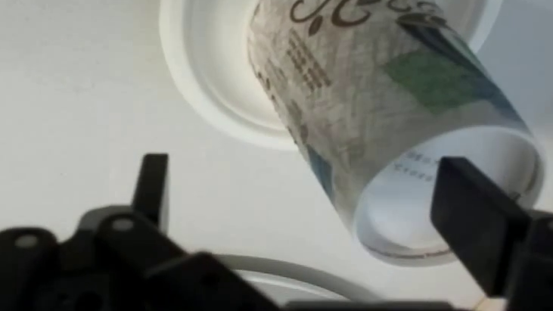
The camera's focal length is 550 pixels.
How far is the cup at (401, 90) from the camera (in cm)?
17.1
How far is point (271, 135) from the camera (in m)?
0.289
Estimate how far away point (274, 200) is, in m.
0.327
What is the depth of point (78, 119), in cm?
27.0
